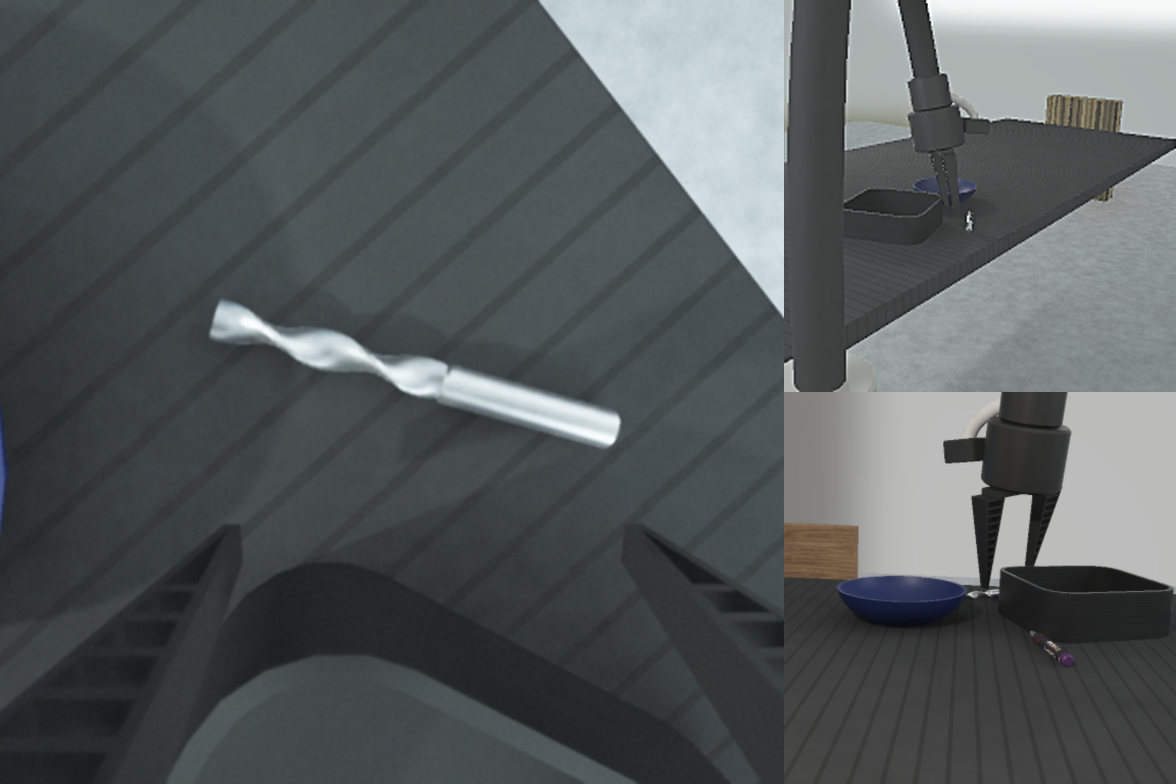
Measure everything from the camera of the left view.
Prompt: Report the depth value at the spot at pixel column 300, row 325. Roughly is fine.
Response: 6 inches

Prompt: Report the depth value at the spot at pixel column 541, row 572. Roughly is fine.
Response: 6 inches

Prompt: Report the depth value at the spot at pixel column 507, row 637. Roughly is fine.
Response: 6 inches

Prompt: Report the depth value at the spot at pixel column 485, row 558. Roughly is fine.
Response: 6 inches

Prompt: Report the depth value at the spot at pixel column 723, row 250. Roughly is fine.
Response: 6 inches

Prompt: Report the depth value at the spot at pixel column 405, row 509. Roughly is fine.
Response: 6 inches

